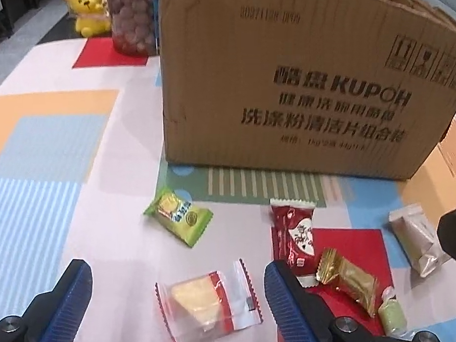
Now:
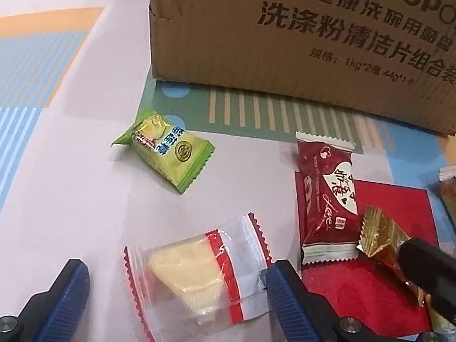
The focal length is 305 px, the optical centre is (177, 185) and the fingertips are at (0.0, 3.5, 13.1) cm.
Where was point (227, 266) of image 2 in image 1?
[223, 294]
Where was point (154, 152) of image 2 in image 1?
[171, 221]
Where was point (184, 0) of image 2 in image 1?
[187, 109]
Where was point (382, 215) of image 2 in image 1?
[336, 253]
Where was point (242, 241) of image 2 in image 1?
[233, 278]
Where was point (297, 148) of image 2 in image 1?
[272, 210]
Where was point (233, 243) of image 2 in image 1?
[227, 280]
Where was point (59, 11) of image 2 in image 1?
[80, 91]
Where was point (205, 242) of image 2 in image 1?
[209, 279]
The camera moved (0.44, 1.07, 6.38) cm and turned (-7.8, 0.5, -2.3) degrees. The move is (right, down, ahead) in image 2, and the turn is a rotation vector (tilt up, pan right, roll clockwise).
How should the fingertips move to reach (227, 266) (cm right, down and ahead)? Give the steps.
Same point in image 1: (223, 294)
Lens distortion: too large to triangulate
Depth ≈ 11.1 cm
Right of the camera = (x - centre x) · depth / focal length = (227 - 177) · 11.1 / 305 = 1.8 cm
Down from the camera = (y - centre y) · depth / focal length = (266 - 185) · 11.1 / 305 = 2.9 cm
Offset = (right, down, depth) - fingertips = (1.8, 2.9, 11.1) - (0.0, 3.5, 13.1) = (1.8, -0.6, -2.0) cm
If I closed now, would that point be between the fingertips? yes
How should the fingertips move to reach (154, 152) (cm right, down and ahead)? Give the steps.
Same point in image 1: (171, 221)
Lens distortion: small
With the camera's turn undone = (171, 221) rotated by (7.8, -0.5, 2.3) degrees = (168, 179)
Parallax in y = 179 - 152 = 27 px
Pixels from centre = 179 - 185 = -6 px
Depth = (focal length · move down - pixels from centre · move ahead) / parallax = (305 · 1.07 - (-6) · 6.38) / 27 = (326.35 - (-38.28)) / 27 = 364.63 / 27 = 13.5 cm
Right of the camera = (x - centre x) · depth / focal length = (154 - 177) · 13.5 / 305 = -1.0 cm
Down from the camera = (y - centre y) · depth / focal length = (152 - 185) · 13.5 / 305 = -1.5 cm
Offset = (right, down, depth) - fingertips = (-1.0, -1.5, 13.5) - (0.0, 3.5, 13.1) = (-1.0, -5.0, 0.4) cm
If I closed now, would that point be between the fingertips? no
